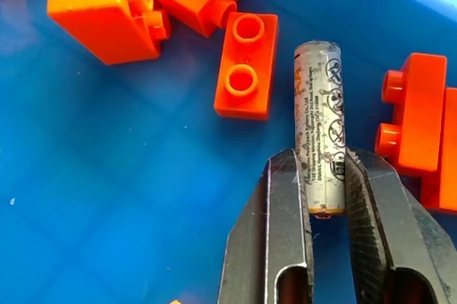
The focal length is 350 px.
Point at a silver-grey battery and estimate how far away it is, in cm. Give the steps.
Location: (321, 127)
Opposite edges: (315, 41), (323, 214)
Size in pixels = sqrt((323 - 315)^2 + (214 - 41)^2) = 173 px
Real size: about 4.9 cm
Distance from the camera = focal length * real size / size in pixels = 350 * 4.9 / 173 = 9.9 cm
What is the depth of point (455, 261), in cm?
6.1
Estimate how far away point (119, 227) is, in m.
0.113
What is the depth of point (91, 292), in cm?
10.9
